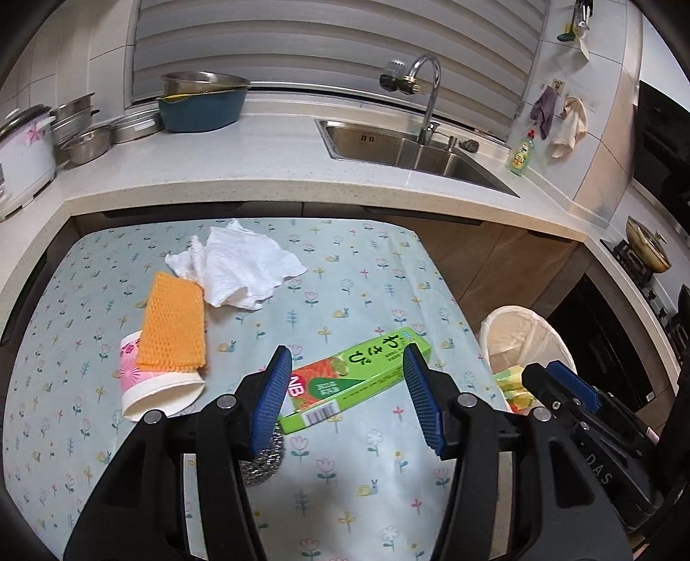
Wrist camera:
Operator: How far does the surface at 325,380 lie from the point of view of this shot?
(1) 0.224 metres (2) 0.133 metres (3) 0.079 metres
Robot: 1
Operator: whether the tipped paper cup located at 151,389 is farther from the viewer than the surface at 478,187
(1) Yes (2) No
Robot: 2
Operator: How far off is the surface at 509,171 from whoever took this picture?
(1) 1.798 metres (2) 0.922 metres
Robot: 2
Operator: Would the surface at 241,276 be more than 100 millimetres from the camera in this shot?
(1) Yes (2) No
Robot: 1
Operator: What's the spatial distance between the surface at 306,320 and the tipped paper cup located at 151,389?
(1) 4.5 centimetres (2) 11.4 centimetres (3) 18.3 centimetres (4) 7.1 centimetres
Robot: 3
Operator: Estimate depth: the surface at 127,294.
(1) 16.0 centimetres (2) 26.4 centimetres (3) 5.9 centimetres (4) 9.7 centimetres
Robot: 2
